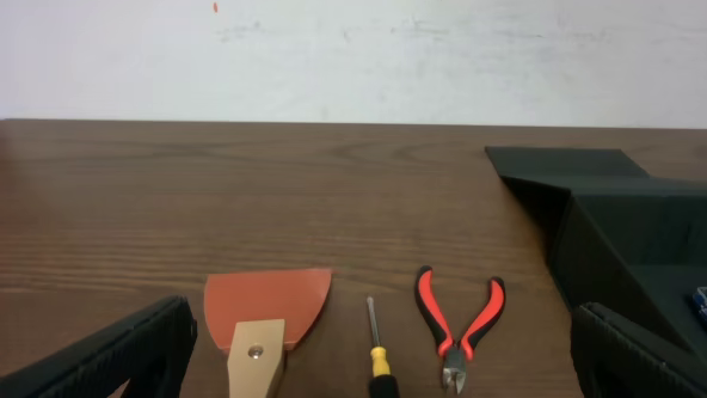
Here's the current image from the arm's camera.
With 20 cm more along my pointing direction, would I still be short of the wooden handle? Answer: no
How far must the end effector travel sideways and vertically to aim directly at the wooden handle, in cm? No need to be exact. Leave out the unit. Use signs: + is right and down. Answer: [-8, +14]
